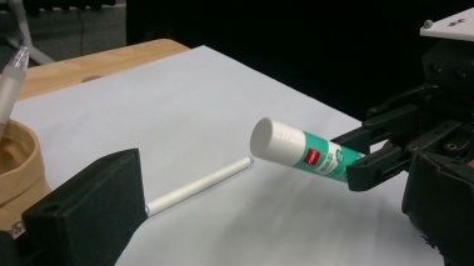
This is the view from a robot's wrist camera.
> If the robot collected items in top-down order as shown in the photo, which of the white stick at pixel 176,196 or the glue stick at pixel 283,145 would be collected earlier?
The glue stick
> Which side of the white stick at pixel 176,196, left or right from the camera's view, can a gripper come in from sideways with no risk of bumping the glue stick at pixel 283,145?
Left
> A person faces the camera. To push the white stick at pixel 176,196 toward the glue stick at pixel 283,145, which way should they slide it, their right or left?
Left
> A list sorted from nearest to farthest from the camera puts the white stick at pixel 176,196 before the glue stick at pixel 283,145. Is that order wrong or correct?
Wrong
